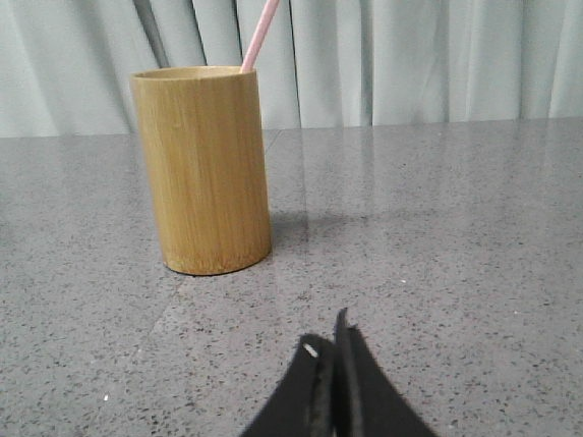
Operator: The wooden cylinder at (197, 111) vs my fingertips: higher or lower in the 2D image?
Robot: Higher.
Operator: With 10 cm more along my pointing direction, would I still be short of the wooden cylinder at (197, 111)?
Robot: Yes.
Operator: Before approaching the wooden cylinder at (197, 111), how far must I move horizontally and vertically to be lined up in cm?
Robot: Left 7.9 cm; up 3.3 cm.
